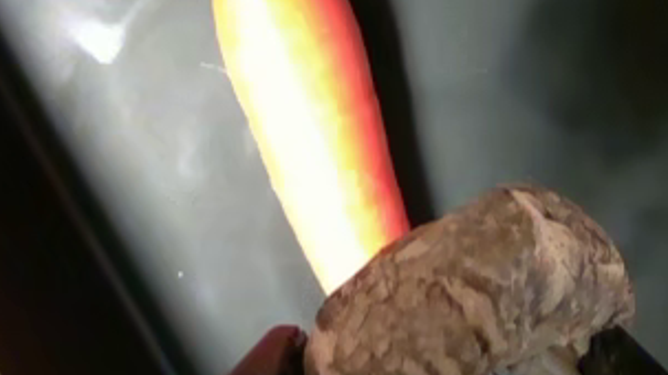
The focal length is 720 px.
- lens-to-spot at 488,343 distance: 8.2 cm
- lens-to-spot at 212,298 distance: 21.1 cm
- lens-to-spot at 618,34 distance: 17.3 cm
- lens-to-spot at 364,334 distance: 8.6 cm
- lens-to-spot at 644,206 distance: 18.7 cm
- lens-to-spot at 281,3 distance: 15.3 cm
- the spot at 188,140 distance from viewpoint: 19.6 cm
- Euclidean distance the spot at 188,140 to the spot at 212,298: 4.6 cm
